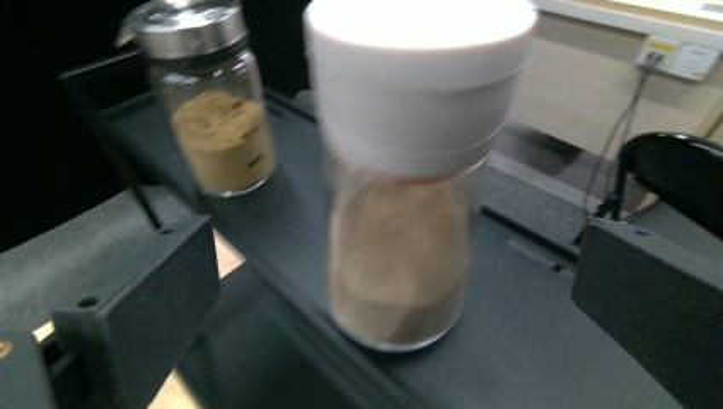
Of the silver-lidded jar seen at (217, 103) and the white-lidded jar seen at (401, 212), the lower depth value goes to the white-lidded jar.
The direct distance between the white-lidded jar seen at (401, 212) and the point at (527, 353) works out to ten centimetres.
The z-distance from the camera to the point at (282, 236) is twenty-two centimetres.
